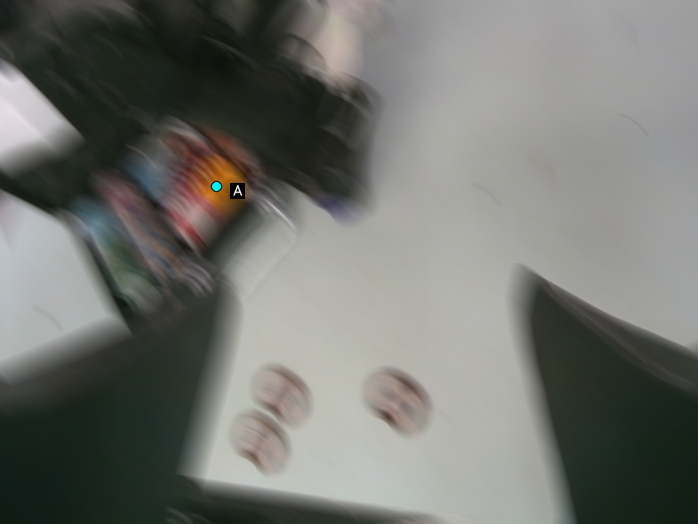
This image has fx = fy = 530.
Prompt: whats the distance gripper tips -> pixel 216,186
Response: 0.446 metres

